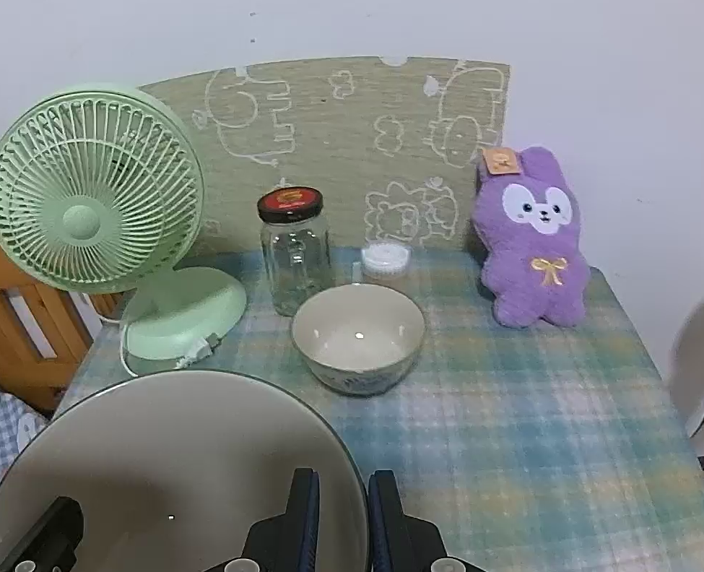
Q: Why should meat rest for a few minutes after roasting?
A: Resting lets the juices settle so that less runs out when the meat is cut.
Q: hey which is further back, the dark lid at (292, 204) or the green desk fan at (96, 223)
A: dark lid
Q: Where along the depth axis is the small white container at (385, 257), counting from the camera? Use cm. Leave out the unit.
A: 49.5
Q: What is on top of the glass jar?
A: A red and black lid
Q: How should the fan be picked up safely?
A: Make sure it is unplugged, then lift it by its base or stand rather than by the grille.
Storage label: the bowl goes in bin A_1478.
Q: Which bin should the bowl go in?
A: Bin A_1478
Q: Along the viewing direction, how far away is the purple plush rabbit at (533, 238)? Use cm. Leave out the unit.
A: 47.5
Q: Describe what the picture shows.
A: A table with a plaid cloth holds a green fan, a lidded glass jar, two bowls, a small white tub and a purple plush toy, with a gripper in the foreground.
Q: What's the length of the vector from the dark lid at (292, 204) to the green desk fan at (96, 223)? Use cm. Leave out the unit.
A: 20.3
